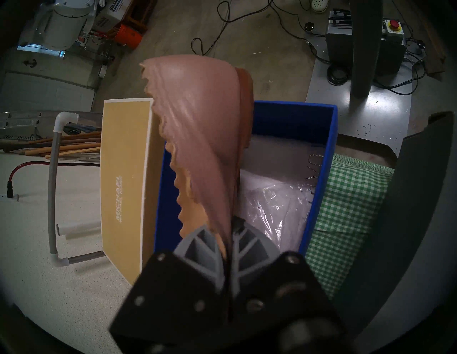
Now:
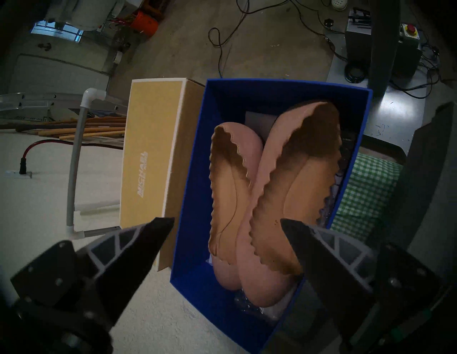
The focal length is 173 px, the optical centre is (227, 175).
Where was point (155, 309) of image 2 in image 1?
hidden
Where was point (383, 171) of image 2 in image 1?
[370, 184]
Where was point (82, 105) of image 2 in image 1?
[55, 130]
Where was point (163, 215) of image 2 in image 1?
[141, 243]
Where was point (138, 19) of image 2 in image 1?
[121, 32]
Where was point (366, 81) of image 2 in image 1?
[349, 83]
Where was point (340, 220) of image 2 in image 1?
[327, 237]
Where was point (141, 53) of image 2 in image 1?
[125, 66]
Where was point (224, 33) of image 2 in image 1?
[206, 43]
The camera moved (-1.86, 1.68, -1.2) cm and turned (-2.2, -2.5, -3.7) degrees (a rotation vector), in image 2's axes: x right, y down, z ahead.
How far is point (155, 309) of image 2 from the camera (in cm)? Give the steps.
Match in image 1: hidden, so can't triangulate
Depth ≈ 25.1 cm
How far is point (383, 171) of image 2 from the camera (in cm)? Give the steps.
Match in image 1: (370, 184)
Lens distortion: too large to triangulate
Depth ≈ 16.7 cm
